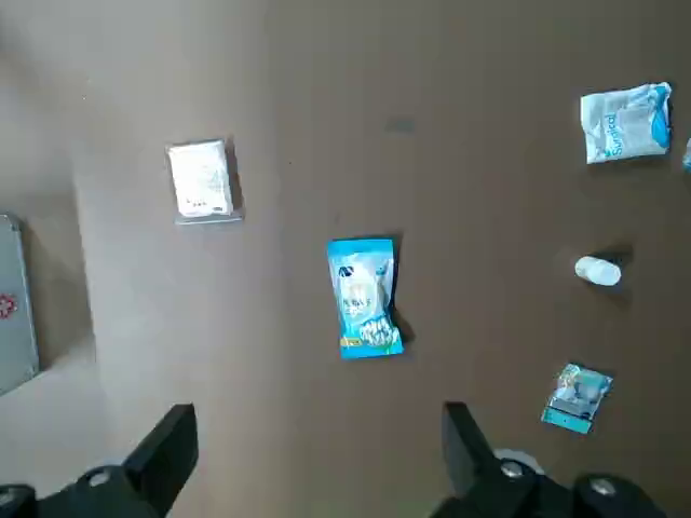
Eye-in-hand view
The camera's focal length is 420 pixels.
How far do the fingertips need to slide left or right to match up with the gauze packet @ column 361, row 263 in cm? right 2.7 cm
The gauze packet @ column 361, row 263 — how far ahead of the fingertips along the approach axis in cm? approx. 44.2 cm
